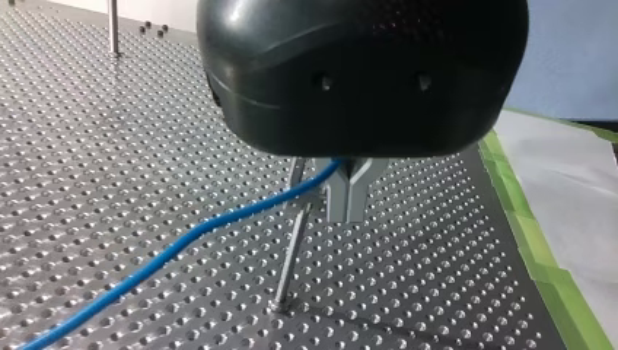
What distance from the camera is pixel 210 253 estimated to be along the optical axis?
386 mm

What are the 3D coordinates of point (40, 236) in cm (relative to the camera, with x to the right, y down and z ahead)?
(-22.2, 3.9, 36.1)

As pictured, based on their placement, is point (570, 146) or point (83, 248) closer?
point (83, 248)

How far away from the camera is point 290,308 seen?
35.8 cm

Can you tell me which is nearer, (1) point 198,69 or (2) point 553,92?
(1) point 198,69

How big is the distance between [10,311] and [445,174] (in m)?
0.482

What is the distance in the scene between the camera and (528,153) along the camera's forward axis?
27.46 inches

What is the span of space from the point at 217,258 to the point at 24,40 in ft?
1.612

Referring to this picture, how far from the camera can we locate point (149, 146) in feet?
1.611

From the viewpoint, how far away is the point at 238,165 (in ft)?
1.640

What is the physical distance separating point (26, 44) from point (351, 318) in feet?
1.936

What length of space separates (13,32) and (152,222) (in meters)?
0.451

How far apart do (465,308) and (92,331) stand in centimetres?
30.4

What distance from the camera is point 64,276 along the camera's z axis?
336 millimetres

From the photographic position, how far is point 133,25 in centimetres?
75.5

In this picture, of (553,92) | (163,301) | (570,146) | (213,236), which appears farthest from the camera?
(553,92)

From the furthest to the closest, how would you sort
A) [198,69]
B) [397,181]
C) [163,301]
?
[198,69] > [397,181] > [163,301]

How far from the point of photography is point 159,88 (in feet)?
1.972

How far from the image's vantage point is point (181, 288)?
35.5cm

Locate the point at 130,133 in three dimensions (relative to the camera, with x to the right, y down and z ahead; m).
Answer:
(-0.208, -0.063, 0.503)

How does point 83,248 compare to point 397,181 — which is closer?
point 83,248

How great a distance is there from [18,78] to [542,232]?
0.661 meters

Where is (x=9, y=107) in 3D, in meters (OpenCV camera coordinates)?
(-0.338, -0.091, 0.492)
